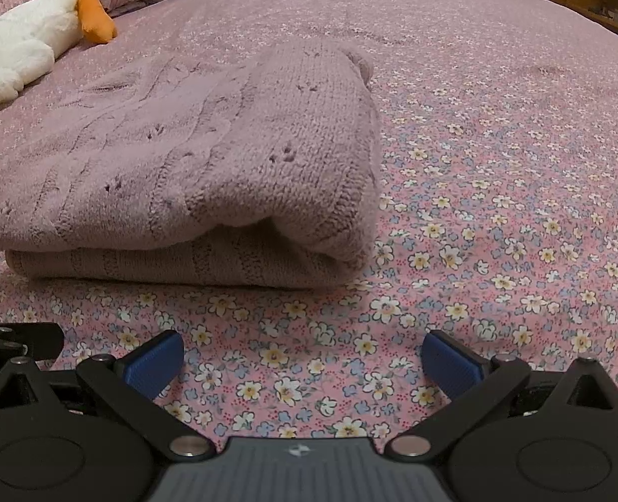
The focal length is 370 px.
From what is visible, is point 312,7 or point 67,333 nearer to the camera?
point 67,333

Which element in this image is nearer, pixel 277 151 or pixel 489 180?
pixel 277 151

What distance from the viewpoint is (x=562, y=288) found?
146mm

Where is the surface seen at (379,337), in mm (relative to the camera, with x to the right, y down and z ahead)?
(28, 34, 144)

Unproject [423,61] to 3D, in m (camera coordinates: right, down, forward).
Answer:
(0.120, -0.197, 0.340)

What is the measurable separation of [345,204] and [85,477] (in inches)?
4.44

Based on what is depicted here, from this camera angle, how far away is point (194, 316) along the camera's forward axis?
15.4 centimetres

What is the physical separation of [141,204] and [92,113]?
0.127 metres

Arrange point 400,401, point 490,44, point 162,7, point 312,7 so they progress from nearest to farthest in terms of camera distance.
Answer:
point 400,401
point 490,44
point 312,7
point 162,7

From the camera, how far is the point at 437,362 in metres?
0.112

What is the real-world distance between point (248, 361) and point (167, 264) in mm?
56

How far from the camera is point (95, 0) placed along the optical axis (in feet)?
2.196

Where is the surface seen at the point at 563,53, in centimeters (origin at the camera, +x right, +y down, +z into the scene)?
(37.7, -28.8, 39.5)

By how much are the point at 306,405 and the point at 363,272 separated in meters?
0.063

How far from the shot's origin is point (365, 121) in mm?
154

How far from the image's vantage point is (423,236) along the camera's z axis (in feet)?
0.565

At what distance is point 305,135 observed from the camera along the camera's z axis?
136mm

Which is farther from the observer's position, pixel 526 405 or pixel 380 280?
pixel 380 280

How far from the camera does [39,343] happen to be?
0.127 metres

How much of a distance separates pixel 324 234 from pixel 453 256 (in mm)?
69

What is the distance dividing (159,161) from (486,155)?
0.194 metres

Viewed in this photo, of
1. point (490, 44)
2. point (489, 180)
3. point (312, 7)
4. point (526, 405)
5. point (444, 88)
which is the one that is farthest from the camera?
point (312, 7)

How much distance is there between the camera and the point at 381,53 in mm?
367
